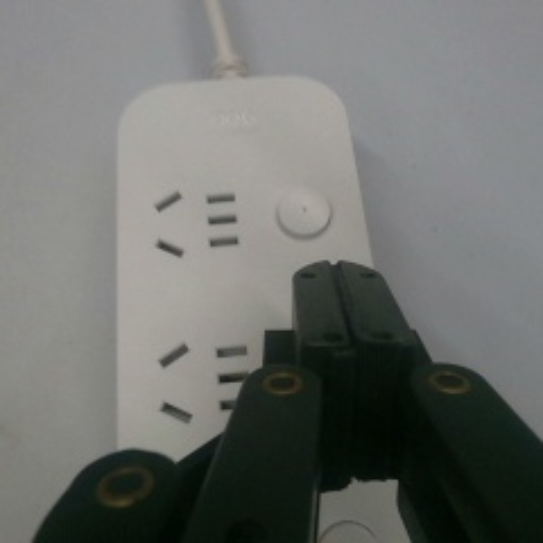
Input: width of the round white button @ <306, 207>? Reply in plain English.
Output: Width-wise, the round white button @ <306, 207> comes in at 15mm.
